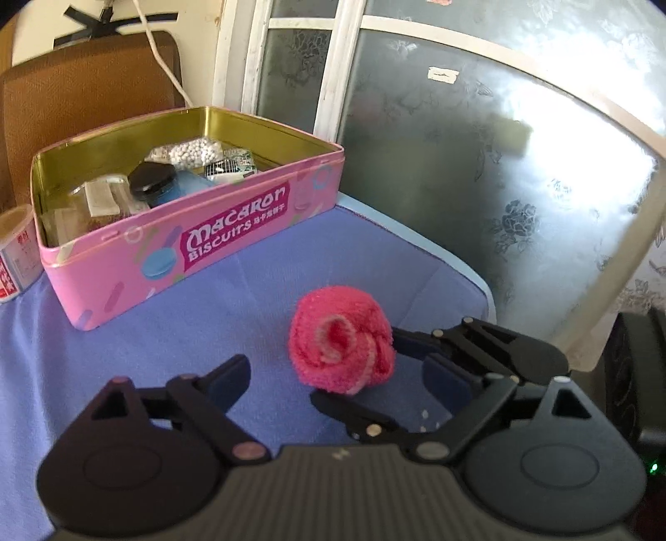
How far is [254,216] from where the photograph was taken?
0.23m

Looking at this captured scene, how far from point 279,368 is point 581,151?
0.39 meters

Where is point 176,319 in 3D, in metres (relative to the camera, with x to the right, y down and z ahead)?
(-0.108, 0.022, 0.183)

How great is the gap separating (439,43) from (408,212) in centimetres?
24.7

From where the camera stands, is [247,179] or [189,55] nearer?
[247,179]

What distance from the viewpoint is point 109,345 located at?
0.15 m

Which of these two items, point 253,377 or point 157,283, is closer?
point 253,377

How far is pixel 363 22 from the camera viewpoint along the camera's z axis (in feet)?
1.01

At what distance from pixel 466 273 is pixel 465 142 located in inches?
6.78

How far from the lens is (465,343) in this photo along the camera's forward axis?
0.17 metres

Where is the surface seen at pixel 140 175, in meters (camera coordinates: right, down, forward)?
(-0.181, -0.099, 0.225)

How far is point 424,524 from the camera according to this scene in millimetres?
38

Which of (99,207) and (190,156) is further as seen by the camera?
(190,156)

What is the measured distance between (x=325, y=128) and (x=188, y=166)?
0.766 feet

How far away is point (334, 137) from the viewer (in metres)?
0.42

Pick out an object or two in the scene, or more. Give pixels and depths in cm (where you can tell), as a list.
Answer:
- pink rolled sock (341, 349): 15.1 cm
- frosted glass door (479, 167)
- can (14, 254)
- black-lidded blue jar (160, 187): 21.8 cm
- pink biscuit tin (125, 258): 15.6 cm
- blue tablecloth (200, 328): 18.3 cm

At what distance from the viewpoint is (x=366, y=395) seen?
0.584 feet

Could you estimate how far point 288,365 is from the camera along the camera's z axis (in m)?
0.18
